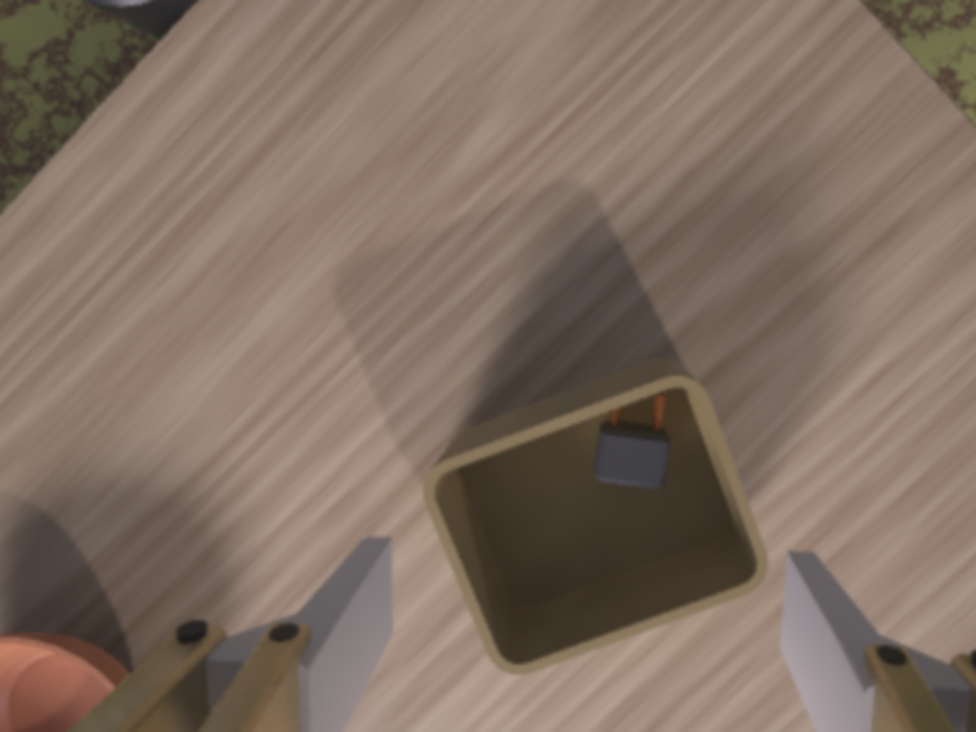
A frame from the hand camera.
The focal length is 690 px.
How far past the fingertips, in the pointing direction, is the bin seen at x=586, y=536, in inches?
approx. 6.7 inches
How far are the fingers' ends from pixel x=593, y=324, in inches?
approx. 7.2 inches
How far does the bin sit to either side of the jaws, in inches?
0.1 inches to the left
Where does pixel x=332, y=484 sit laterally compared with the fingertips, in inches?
4.9 inches to the left
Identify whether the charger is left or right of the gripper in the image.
right
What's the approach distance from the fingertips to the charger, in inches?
approx. 5.9 inches
